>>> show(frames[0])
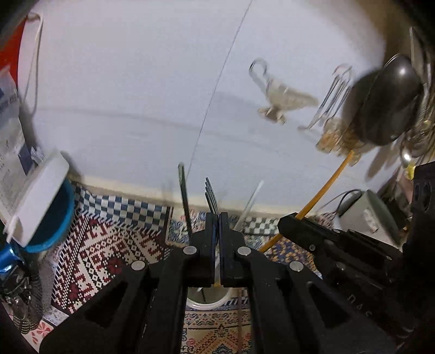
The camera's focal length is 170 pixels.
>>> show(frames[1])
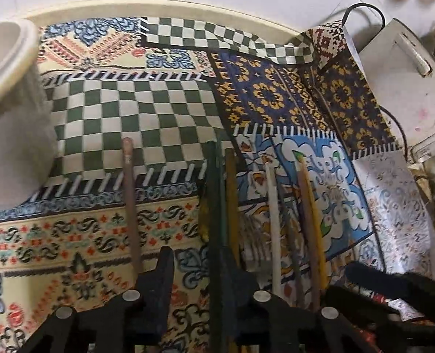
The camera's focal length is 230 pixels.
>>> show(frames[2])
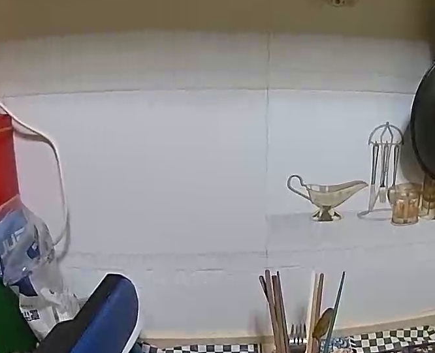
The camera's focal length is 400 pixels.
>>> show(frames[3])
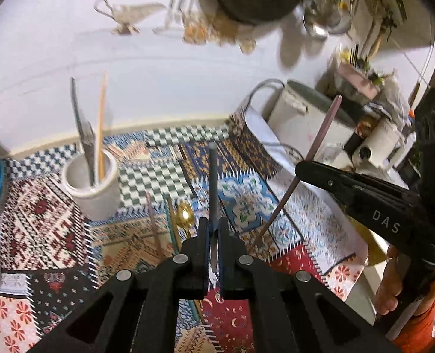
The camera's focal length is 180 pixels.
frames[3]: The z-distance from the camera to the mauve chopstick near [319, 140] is 157 mm.
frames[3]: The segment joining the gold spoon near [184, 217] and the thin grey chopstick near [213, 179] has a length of 182 mm.
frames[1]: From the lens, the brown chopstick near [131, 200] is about 135 mm away.
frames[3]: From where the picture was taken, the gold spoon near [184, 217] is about 298 mm away.
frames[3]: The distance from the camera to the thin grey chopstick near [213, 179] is 135 mm.
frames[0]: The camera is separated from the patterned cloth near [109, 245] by 242 mm.
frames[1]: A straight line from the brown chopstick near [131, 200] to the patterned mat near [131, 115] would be 68 mm long.
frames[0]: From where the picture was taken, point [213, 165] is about 293 mm away.
